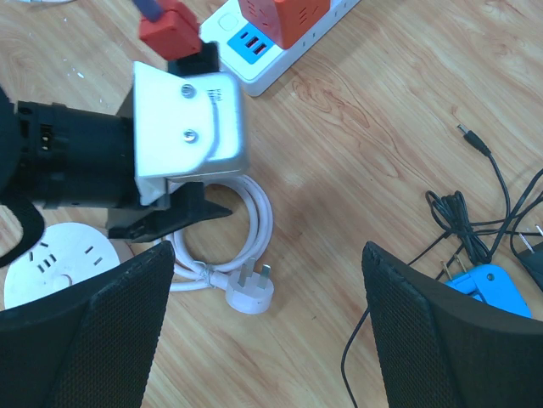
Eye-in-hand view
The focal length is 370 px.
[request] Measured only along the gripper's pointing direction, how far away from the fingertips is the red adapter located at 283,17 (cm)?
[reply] 20.6 centimetres
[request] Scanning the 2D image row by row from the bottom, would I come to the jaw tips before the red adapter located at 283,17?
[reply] yes
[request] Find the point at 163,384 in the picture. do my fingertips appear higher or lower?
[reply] higher
